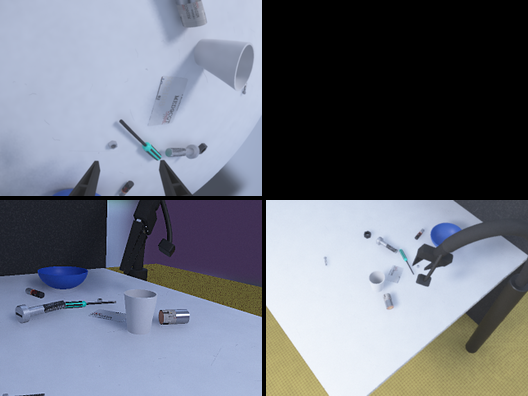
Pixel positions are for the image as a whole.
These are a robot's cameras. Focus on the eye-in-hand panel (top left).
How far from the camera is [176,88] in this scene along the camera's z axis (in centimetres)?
19.8

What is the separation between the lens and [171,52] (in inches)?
6.54

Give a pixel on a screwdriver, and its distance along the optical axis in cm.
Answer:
(145, 145), 21.9 cm

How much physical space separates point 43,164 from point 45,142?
0.184 ft

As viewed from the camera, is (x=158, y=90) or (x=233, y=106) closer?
(x=158, y=90)

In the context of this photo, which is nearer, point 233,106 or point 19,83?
point 19,83

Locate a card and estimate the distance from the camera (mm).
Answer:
[167, 100], 202 mm

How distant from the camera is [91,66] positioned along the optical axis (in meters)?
0.137

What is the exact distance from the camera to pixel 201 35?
171 millimetres

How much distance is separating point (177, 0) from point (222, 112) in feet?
1.049

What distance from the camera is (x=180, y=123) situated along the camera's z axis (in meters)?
0.248

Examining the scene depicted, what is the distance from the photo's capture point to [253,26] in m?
0.219

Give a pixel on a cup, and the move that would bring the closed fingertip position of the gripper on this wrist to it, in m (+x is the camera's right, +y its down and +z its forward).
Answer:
(226,60), offset (0.114, -0.102, 0.024)

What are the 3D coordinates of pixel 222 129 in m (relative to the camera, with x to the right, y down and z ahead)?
(0.319, 0.109, 0.380)

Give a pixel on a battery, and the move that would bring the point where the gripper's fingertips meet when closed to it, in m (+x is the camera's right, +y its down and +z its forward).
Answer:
(191,12), offset (0.070, -0.154, 0.018)

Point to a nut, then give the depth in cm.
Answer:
[113,146], 20.2 cm

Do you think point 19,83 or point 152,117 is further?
point 152,117

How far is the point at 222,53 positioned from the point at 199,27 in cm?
6.3

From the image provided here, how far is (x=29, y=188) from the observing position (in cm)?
18.6

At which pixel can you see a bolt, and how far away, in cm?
(184, 152), 26.5 cm

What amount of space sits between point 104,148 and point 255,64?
0.520 m

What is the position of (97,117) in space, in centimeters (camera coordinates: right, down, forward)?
(-4.4, 2.5, 17.0)

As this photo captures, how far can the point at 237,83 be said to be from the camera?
0.486 feet
